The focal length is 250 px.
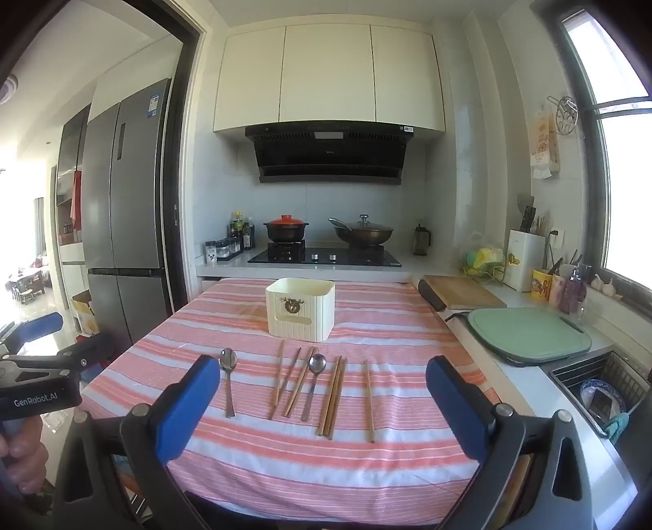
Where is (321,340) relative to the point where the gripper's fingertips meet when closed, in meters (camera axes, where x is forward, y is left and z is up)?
(0.480, 0.002, -0.109)

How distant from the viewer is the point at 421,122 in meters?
1.024

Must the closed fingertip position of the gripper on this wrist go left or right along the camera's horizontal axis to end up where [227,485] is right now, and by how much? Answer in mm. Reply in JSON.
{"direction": "left", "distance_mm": 130}

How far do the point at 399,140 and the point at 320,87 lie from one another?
0.512m

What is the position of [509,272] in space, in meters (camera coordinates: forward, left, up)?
(0.857, -0.810, 0.040)

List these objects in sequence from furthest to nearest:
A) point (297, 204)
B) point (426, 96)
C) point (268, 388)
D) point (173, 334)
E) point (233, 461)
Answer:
point (297, 204), point (426, 96), point (173, 334), point (268, 388), point (233, 461)

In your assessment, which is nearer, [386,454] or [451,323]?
[386,454]

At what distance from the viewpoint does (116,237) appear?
41.46 inches

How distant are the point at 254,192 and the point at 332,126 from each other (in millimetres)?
710

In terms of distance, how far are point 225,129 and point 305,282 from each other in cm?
104.2

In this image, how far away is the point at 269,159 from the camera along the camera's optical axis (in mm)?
1342

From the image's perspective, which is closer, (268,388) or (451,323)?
(268,388)

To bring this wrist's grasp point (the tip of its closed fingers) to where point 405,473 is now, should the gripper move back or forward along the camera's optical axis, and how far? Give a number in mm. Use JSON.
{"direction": "forward", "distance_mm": 125}

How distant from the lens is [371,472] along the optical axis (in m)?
0.262

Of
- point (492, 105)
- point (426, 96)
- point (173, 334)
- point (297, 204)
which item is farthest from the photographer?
point (297, 204)

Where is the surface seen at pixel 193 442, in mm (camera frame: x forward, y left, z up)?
(285, 194, -244)

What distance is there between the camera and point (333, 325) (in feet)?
2.198

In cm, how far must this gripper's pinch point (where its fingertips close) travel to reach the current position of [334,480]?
25.8

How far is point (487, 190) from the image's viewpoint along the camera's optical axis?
3.212 feet

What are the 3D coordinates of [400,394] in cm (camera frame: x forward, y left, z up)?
(41.9, -14.8, -21.2)

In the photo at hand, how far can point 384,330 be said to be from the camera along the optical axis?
2.200 feet

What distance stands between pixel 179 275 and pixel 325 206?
0.974 m

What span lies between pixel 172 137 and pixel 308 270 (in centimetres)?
91.5

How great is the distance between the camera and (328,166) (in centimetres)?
136.6

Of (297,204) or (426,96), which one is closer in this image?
(426,96)

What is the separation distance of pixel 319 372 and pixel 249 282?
0.670 meters

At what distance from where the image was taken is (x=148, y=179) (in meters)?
0.951
